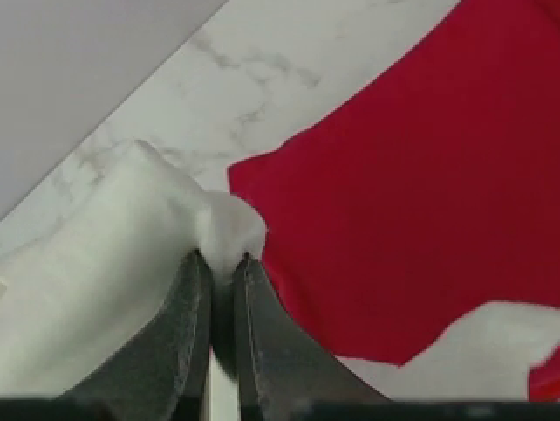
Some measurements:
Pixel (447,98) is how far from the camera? Around 399 mm.
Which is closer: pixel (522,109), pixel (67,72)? Pixel (522,109).
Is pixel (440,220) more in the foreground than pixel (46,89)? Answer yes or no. Yes.
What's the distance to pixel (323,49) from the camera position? Around 551 mm.
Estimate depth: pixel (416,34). Around 511 mm.
